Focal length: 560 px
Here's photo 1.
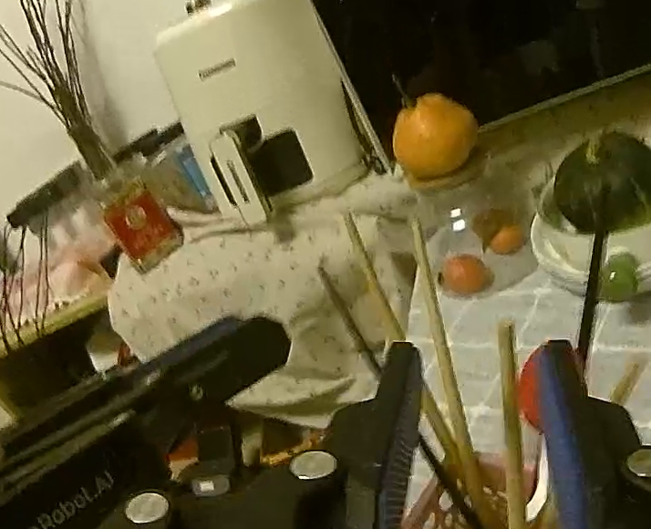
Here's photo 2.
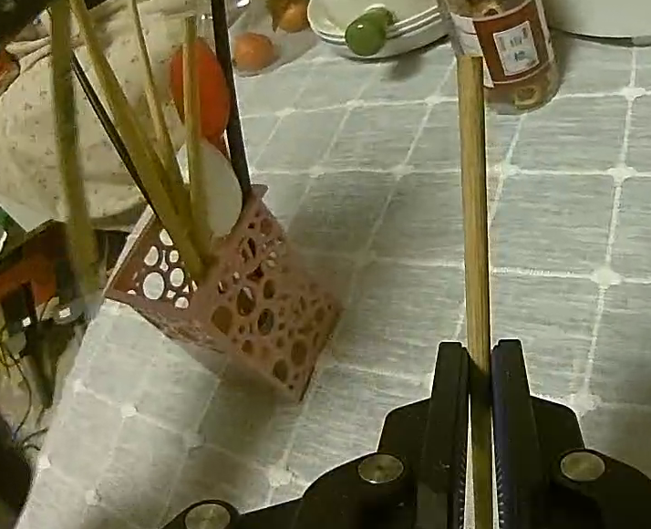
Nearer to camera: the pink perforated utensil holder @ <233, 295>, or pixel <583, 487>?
pixel <583, 487>
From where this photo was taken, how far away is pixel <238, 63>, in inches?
around 21.8 in
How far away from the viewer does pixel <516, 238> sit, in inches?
around 11.8 in
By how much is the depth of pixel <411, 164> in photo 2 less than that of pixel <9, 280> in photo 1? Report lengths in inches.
27.2 in
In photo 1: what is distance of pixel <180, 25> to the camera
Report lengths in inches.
around 25.5 in
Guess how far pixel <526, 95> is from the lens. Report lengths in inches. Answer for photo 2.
around 13.5 in
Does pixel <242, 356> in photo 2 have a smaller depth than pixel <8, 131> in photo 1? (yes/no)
yes
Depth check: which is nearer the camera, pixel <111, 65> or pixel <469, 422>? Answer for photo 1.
pixel <469, 422>
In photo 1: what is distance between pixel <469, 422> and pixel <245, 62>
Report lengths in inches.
around 18.7 in
